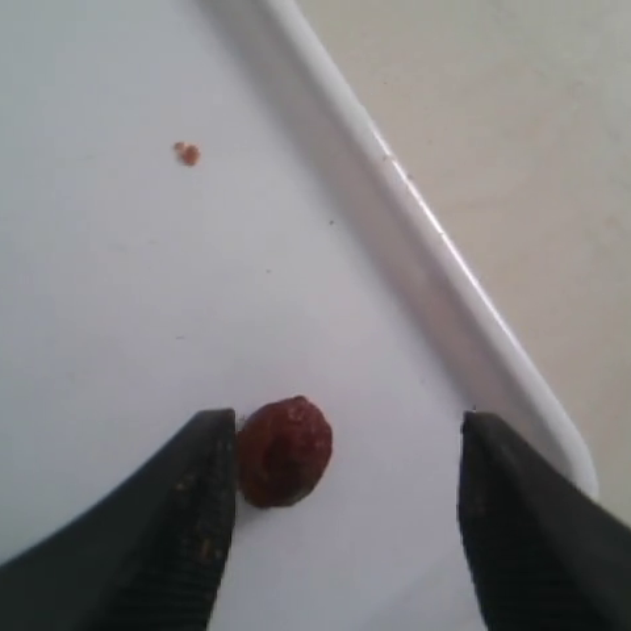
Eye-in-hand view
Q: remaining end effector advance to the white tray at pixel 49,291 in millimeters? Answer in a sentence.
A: Looking down the gripper's axis, the fingertips are behind the white tray at pixel 49,291 by 52 millimetres.
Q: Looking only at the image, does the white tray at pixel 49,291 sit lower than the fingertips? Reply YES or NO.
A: NO.
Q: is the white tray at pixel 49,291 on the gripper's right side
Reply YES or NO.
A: NO.
